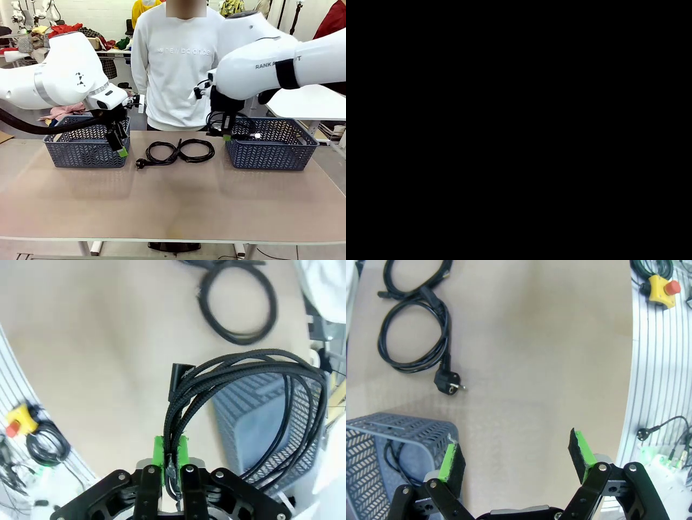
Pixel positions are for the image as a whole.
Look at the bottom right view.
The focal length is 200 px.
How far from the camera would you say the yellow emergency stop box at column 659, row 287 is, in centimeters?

36.7

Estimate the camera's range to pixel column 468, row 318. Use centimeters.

30.7

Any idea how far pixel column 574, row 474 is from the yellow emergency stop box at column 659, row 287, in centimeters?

50.9

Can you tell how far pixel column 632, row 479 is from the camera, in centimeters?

8.0

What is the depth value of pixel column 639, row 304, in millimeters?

431

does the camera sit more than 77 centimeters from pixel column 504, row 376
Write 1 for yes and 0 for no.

0

